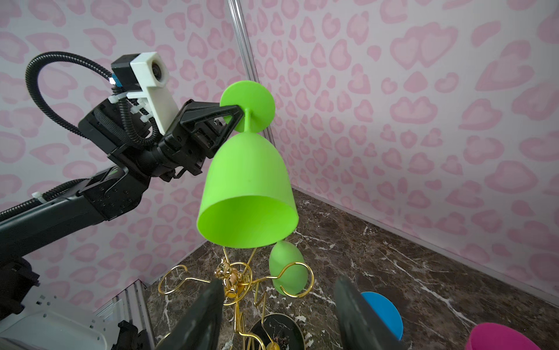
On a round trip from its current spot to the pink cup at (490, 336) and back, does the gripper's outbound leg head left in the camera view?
No

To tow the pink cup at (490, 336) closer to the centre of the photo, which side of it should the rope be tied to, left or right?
Left

